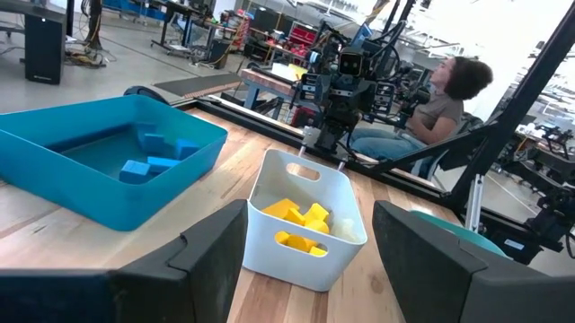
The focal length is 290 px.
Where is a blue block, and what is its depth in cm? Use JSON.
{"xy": [135, 170], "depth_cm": 36.5}
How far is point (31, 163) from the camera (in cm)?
29.3
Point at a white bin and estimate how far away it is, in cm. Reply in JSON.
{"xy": [276, 260], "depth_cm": 31.6}
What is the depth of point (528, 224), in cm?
75.2
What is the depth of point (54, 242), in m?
0.27
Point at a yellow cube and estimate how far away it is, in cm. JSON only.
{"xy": [282, 206], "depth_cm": 43.8}
